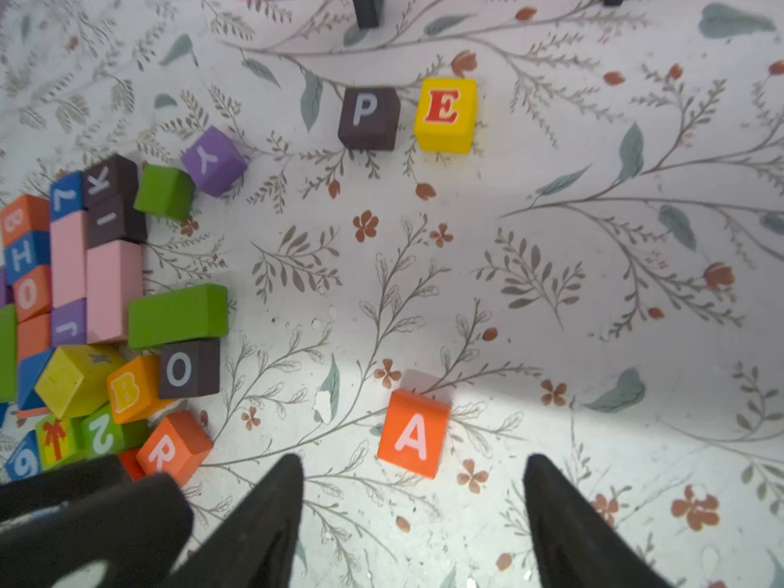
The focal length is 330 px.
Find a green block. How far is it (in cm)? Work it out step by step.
Pixel: (181, 315)
Edge pixels: (128, 323), (228, 308)
Apparent span = √((228 − 128)² + (323 − 308)²) = 101 px
Actual span ≈ 6.3 cm
Distance = focal length × actual span / apparent span = 330 × 6.3 / 101 = 20.6 cm
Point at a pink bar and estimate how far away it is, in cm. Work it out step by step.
Pixel: (112, 260)
Edge pixels: (114, 240), (115, 341)
Apparent span = √((115 − 114)² + (341 − 240)²) = 101 px
Actual span ≈ 6.2 cm
Distance = focal length × actual span / apparent span = 330 × 6.2 / 101 = 20.3 cm
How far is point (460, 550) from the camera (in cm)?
15.9
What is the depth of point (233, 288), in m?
0.210
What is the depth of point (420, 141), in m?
0.183
